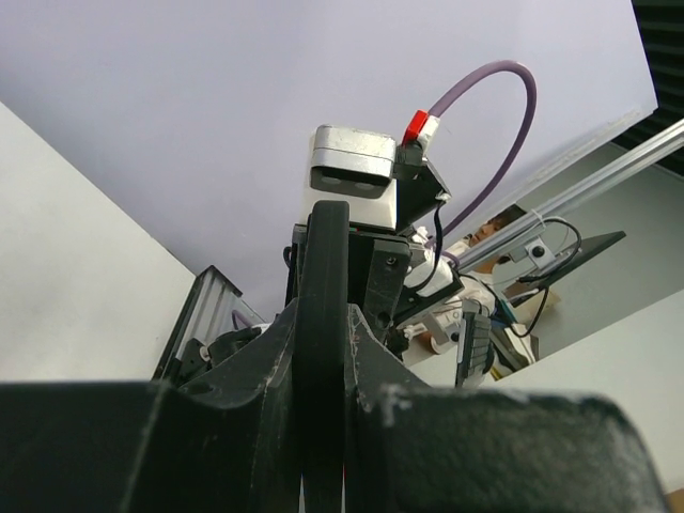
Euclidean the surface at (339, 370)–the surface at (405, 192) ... 23.2 centimetres
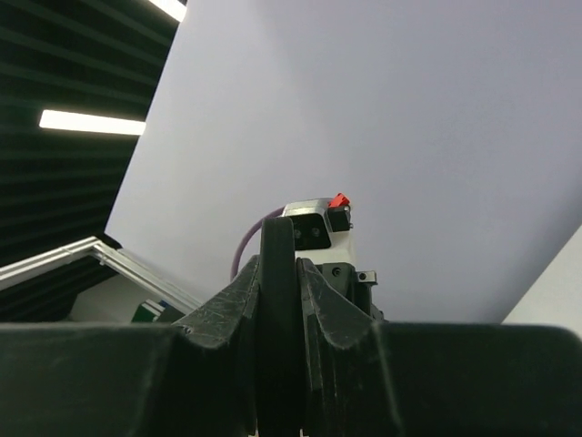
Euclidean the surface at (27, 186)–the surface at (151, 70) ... 115.2 centimetres
